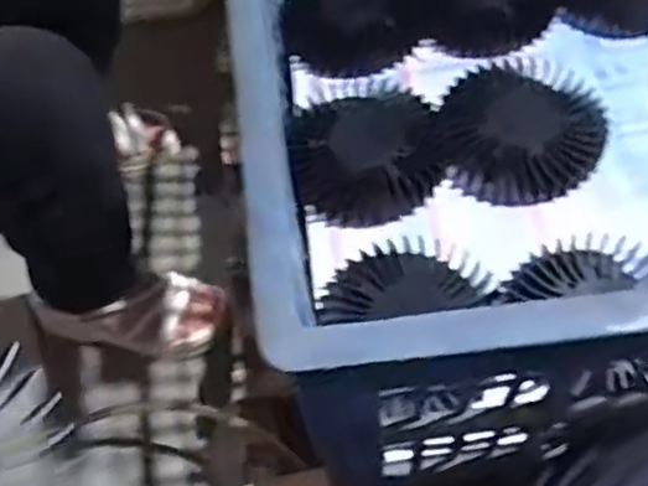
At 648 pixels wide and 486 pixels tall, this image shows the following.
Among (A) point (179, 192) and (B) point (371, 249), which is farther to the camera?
(A) point (179, 192)

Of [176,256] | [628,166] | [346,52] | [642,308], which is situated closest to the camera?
[642,308]

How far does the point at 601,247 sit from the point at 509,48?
0.256 metres

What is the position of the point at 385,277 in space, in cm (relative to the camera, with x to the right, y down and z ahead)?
(5.3, 2.9, 66.7)

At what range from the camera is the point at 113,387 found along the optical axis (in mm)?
944

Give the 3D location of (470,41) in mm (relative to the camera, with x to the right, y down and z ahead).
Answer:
(151, -208, 800)

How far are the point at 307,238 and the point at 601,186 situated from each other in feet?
0.893

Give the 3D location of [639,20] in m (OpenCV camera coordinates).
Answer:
(0.324, -0.228, 0.791)

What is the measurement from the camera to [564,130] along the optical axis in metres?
0.701

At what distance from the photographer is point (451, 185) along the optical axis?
0.728 meters

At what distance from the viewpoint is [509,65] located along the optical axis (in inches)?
29.80

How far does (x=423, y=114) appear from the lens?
725 mm

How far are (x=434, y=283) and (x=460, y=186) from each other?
11.6 cm

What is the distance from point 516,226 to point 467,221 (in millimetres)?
44

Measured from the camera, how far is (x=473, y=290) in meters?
0.658

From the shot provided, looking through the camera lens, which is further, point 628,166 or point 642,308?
point 628,166

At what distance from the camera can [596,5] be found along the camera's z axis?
31.14 inches

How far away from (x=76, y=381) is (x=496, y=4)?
65.2 cm

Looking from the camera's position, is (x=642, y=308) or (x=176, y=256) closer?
(x=642, y=308)

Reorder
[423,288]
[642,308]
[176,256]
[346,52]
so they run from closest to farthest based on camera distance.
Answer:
[642,308]
[423,288]
[346,52]
[176,256]

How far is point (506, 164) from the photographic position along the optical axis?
70.3 cm

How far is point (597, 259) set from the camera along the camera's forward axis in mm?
654

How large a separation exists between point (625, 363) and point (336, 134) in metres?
0.345
